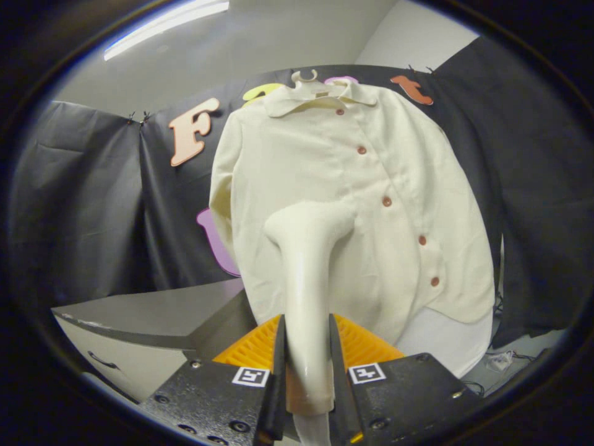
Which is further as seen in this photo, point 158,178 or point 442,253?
point 158,178

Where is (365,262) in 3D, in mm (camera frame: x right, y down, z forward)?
(87, 57, 242)

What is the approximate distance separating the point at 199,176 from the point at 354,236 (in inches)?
25.01

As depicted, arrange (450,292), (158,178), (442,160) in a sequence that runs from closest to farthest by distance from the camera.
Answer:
(450,292), (442,160), (158,178)

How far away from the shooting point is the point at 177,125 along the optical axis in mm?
690

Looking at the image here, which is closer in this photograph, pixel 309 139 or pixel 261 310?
pixel 261 310

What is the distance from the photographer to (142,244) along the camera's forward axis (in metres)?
0.571

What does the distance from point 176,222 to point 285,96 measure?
0.608 metres

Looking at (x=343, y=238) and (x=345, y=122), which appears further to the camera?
(x=345, y=122)

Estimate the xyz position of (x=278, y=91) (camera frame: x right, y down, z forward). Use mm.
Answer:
(-44, -307, 328)

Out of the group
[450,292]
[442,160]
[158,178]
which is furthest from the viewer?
[158,178]

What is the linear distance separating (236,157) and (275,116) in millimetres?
110

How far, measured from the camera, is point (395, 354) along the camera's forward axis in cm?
7.4

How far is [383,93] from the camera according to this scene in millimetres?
339

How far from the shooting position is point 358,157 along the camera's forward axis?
0.933 feet

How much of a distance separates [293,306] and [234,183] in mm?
220

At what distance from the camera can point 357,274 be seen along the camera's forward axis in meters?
0.237

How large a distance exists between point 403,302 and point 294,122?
0.357 meters

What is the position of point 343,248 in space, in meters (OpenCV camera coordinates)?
(0.058, 0.036, 0.247)

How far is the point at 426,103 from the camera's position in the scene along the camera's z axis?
682 millimetres

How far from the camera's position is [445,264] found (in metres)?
0.240

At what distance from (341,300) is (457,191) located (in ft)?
0.910

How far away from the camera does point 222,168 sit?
288mm
